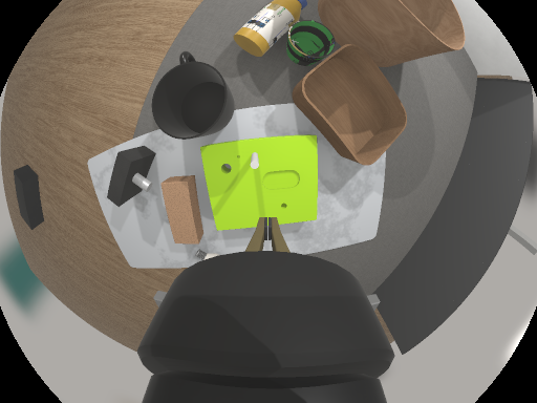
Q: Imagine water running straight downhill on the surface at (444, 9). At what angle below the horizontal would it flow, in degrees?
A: 90
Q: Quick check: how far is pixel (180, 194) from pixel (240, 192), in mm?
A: 91
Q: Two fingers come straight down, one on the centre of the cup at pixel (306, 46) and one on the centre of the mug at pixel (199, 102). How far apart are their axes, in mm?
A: 176
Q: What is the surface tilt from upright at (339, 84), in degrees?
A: 90
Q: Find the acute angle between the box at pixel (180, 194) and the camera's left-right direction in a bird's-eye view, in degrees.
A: 90
